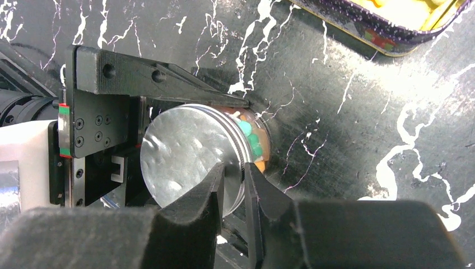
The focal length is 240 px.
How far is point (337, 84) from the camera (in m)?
0.183
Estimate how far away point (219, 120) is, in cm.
15.1
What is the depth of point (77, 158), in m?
0.139
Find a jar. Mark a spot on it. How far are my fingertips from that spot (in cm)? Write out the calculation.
Where the fingertips would meet: pixel (234, 168), depth ≈ 14.9 cm
Jar: pixel (198, 135), depth ≈ 15.5 cm
Ahead = object depth - fingertip depth = 15.5 - 14.9 = 0.6 cm
Right of the fingertips ≈ -2.3 cm
Down from the fingertips ≈ -2.0 cm
Distance = sqrt(ahead^2 + right^2 + down^2) = sqrt(0.6^2 + (-2.3)^2 + (-2.0)^2) = 3.1 cm
